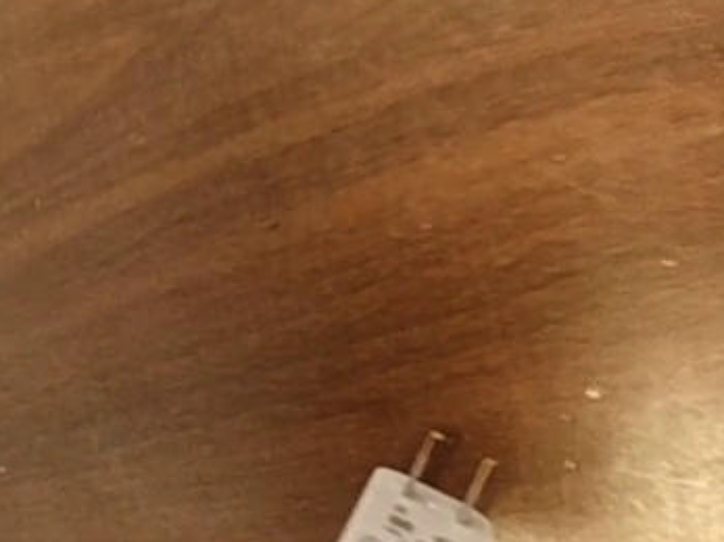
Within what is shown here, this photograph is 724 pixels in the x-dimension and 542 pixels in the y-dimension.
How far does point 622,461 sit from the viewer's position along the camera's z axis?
144 mm

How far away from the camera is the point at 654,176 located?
142 mm

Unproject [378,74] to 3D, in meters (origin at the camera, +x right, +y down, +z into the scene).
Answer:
(0.004, -0.043, 0.151)

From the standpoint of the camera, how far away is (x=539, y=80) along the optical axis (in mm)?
145

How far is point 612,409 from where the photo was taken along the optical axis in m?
0.144

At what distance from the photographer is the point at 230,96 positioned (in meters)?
0.157

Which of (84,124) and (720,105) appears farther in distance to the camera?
(84,124)

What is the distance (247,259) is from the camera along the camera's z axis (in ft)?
0.514

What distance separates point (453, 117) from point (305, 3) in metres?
0.043

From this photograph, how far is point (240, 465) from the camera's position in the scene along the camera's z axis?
6.22 inches

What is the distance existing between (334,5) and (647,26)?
0.070 m

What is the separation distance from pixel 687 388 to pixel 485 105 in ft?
0.249

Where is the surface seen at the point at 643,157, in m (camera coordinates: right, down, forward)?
(0.060, -0.025, 0.142)

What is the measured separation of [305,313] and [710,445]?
0.096 m

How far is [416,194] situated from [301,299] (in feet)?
0.111

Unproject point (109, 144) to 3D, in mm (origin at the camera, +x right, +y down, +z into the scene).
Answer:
(-61, -31, 162)

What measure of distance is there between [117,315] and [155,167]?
3.6cm

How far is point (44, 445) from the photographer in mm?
167

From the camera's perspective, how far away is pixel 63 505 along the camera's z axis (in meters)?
0.167
